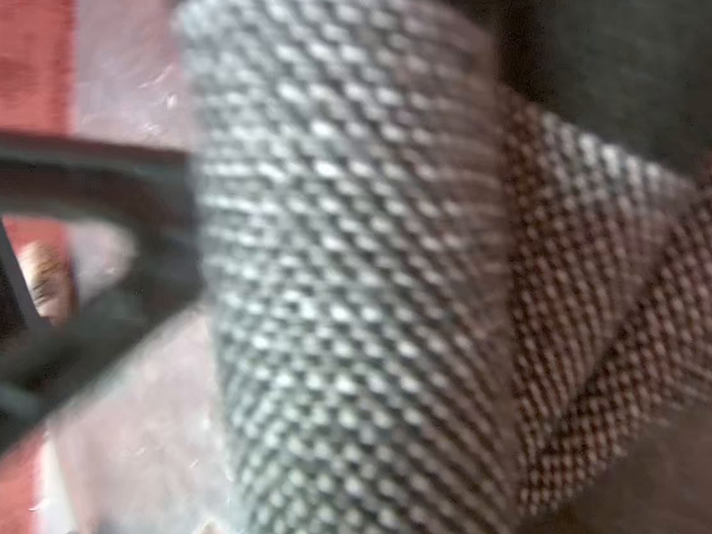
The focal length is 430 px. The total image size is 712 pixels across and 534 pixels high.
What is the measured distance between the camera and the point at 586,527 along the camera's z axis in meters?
0.082

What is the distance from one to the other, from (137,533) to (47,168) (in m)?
0.315

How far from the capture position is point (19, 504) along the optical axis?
594 mm

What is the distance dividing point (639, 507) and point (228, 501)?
0.174m

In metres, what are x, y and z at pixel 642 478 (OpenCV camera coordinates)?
(0.051, 0.035, 0.074)

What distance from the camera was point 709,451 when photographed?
2.59 inches

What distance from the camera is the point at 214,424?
0.694ft

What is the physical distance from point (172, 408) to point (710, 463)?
247 mm

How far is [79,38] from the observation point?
1.341 feet

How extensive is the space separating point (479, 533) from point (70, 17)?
1.837ft

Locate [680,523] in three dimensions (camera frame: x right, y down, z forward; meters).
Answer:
(0.055, 0.040, 0.069)

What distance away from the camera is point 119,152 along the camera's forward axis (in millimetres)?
66

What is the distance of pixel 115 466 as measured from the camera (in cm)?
34.7

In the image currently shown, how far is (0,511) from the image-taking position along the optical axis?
0.585m

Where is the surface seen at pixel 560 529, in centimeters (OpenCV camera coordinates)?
(4.2, 4.9, 8.6)

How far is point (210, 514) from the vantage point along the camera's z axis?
0.218m
